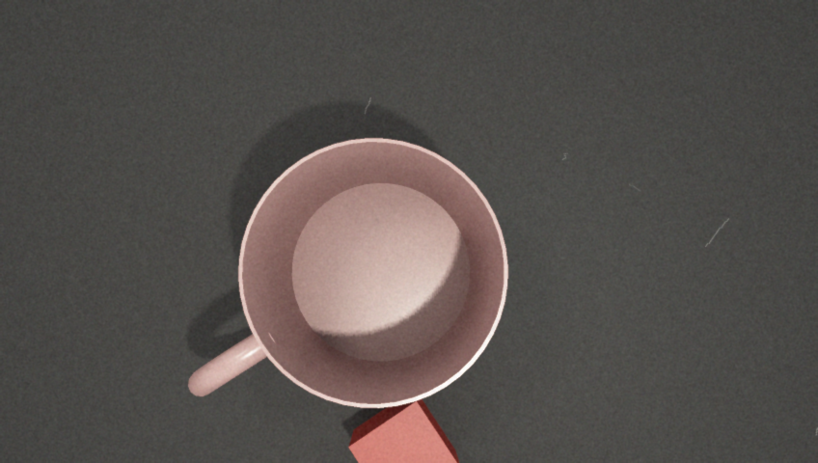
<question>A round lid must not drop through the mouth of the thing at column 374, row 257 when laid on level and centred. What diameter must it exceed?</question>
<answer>~9.1 cm.</answer>
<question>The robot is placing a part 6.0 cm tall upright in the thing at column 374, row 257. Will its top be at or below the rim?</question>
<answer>Yes.</answer>
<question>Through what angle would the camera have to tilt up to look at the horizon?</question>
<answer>~87 deg.</answer>
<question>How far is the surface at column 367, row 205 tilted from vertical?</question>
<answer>~90 deg.</answer>
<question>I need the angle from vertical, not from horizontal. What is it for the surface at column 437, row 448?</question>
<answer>~90 deg.</answer>
